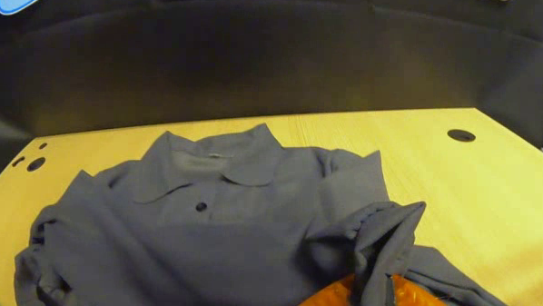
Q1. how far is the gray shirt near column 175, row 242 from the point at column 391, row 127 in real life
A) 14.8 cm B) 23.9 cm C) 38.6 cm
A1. C) 38.6 cm

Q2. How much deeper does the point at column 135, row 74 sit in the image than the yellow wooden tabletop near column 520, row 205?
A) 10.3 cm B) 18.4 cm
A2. B) 18.4 cm

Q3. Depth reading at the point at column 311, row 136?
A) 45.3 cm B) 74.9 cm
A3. A) 45.3 cm

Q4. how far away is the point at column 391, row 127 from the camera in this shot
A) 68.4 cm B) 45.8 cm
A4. B) 45.8 cm

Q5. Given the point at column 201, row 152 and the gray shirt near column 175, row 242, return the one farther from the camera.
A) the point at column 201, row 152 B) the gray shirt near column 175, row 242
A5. A) the point at column 201, row 152

